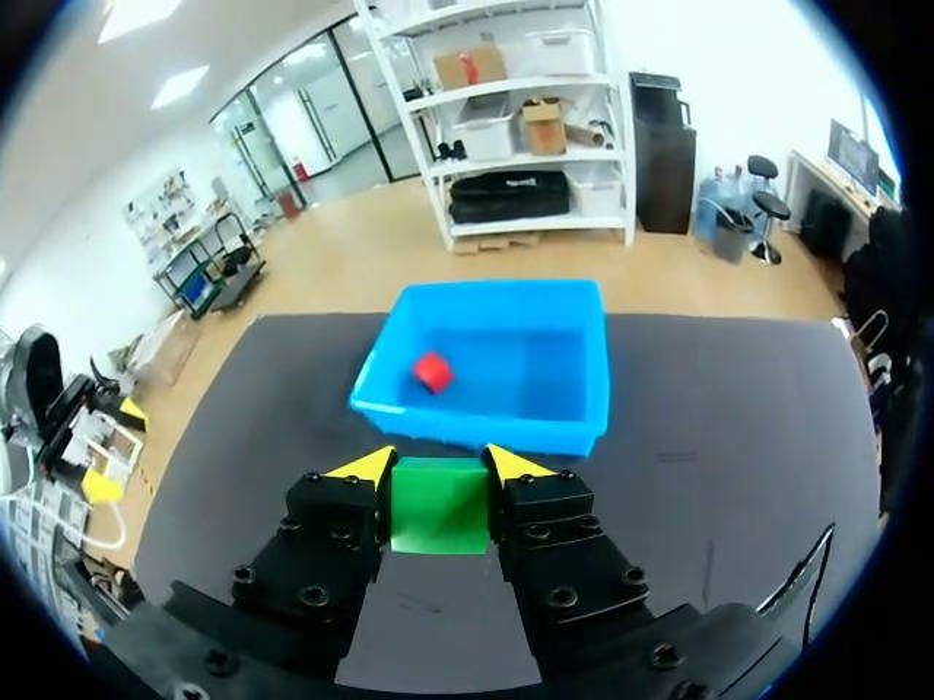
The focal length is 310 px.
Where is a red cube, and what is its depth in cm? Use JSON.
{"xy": [429, 374], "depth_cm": 32.5}
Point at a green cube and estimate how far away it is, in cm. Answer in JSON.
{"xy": [438, 508], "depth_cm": 8.7}
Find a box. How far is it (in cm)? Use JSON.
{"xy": [575, 382], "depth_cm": 30.2}
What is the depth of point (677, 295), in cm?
117.7
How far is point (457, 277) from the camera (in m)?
1.677
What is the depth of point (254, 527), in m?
0.270
